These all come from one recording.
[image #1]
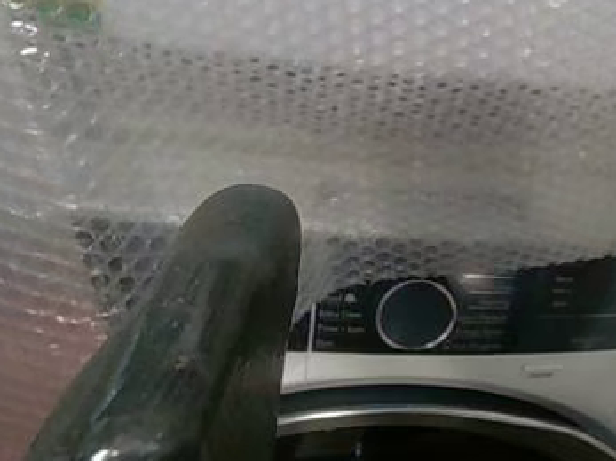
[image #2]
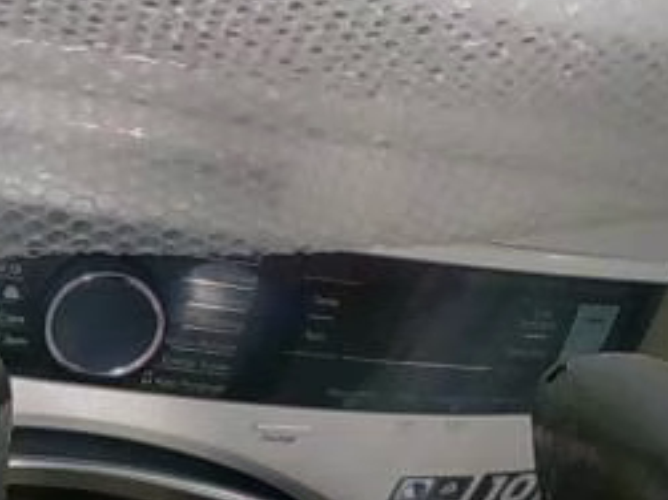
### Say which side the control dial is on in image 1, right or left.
Right

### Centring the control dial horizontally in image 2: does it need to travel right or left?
Right

